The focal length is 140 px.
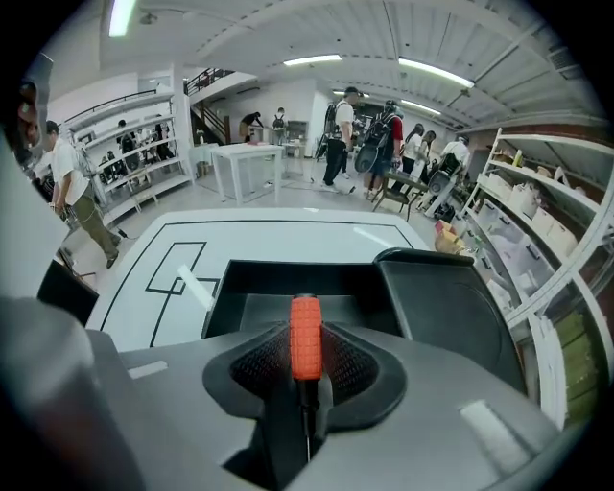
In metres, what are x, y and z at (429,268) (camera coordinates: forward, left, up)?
(0.115, -0.120, -0.019)

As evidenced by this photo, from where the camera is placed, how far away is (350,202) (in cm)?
227.7

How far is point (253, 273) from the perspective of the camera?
0.14 m

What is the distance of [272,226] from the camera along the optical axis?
0.839 ft

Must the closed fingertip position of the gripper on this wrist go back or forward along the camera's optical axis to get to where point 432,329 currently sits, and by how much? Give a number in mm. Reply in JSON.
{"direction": "back", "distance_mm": 29}

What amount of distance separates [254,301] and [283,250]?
87 mm

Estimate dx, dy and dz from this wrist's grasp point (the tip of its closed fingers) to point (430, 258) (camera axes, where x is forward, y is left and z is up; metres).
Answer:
(0.010, -0.129, 0.044)

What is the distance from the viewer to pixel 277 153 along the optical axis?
53.28 inches

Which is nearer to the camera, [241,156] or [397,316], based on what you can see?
[397,316]

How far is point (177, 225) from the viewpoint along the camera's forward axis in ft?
0.77

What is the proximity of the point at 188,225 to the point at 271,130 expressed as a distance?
18.925 feet

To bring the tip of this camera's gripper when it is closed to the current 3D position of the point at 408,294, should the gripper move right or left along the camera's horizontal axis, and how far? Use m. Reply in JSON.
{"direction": "right", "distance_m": 0.086}

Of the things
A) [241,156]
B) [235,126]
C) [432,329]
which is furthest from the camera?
[235,126]

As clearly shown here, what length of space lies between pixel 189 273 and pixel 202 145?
3.70 m

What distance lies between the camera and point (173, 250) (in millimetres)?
191

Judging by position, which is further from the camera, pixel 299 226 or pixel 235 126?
pixel 235 126

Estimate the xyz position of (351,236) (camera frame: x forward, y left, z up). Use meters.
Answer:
(0.259, -0.084, 0.023)

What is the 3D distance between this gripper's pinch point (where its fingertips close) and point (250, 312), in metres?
0.07

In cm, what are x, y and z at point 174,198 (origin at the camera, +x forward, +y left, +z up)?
(191.4, 226.0, 85.8)

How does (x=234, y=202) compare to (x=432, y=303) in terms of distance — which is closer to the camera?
(x=432, y=303)

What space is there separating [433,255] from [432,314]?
61 millimetres

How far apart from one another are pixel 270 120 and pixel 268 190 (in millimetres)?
4083

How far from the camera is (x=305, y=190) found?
8.015 ft

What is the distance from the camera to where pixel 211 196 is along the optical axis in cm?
201.8

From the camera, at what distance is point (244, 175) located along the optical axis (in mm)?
2736

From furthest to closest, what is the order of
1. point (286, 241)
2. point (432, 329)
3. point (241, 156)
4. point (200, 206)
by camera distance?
1. point (200, 206)
2. point (241, 156)
3. point (286, 241)
4. point (432, 329)

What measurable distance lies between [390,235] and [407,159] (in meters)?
3.08
